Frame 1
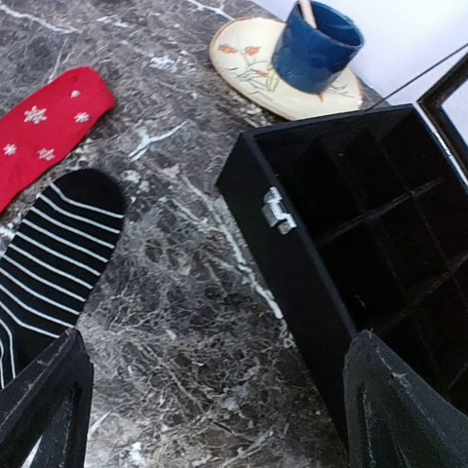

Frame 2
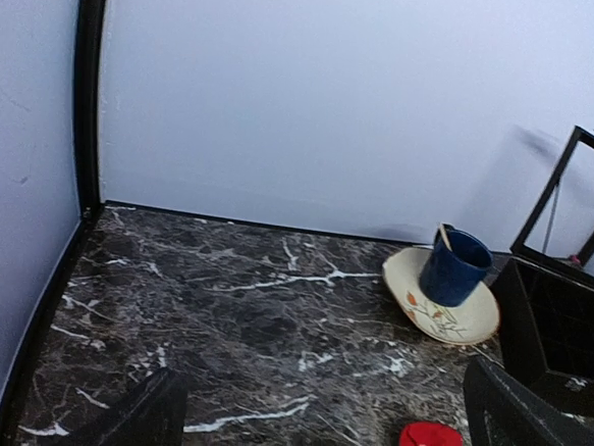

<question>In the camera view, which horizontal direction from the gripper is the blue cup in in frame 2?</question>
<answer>right</answer>
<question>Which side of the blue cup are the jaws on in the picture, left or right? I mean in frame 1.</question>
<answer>left</answer>
